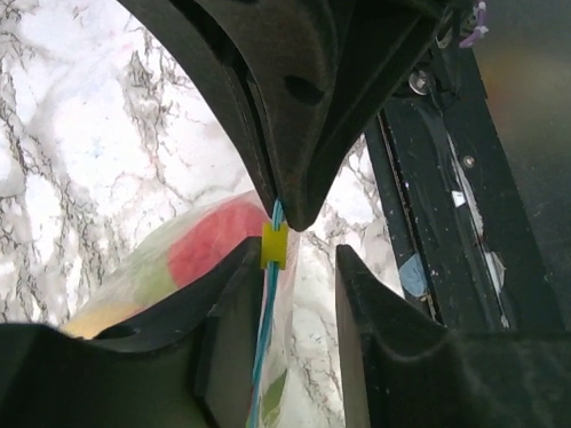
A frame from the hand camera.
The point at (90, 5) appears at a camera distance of 43.4 centimetres.
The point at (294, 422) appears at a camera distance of 35.8 centimetres.
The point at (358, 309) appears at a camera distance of 8.9 centimetres.
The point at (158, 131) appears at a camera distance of 40.9 centimetres.
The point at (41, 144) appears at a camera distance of 39.0 centimetres.
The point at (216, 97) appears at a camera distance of 10.4 centimetres.
